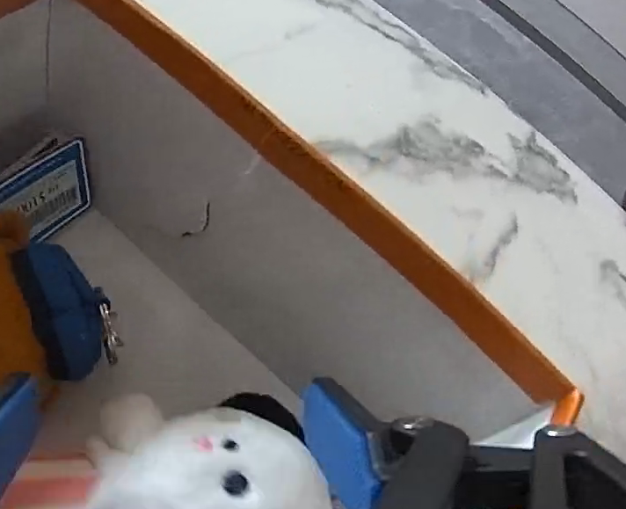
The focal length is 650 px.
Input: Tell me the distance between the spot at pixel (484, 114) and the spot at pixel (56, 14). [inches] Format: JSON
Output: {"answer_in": 11.2}
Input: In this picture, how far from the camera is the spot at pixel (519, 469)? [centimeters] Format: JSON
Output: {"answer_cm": 8.4}
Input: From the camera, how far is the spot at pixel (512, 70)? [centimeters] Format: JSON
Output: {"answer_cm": 118.8}
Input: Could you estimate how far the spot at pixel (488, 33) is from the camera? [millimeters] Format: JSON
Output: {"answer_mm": 1223}
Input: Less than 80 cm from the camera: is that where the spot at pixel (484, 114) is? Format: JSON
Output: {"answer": true}
